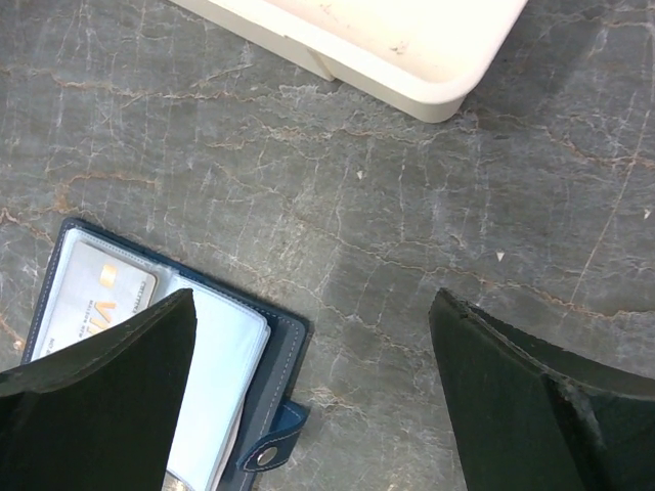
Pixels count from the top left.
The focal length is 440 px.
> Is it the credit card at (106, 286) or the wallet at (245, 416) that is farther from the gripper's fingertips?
The credit card.
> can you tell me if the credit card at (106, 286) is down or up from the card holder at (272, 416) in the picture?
Up.
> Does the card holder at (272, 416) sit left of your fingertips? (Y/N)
Y.
